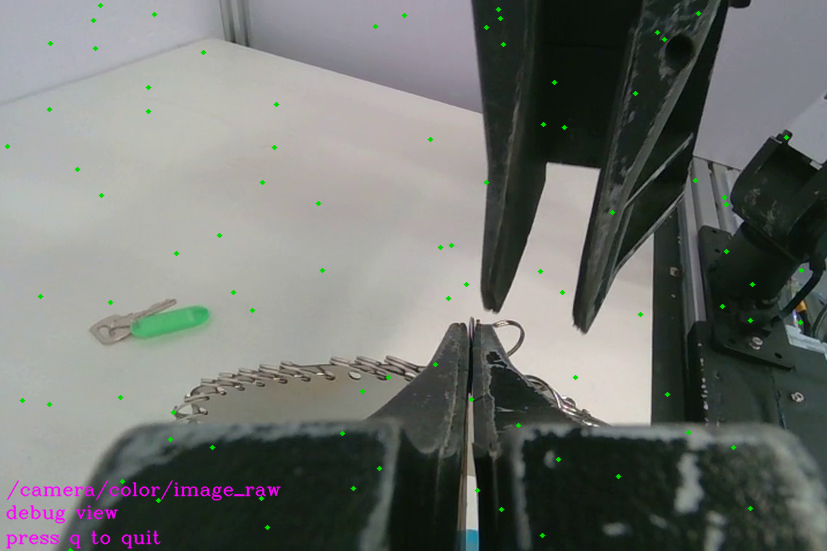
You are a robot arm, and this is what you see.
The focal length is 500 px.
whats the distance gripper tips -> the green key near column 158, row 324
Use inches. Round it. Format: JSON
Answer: {"answer_in": 11}
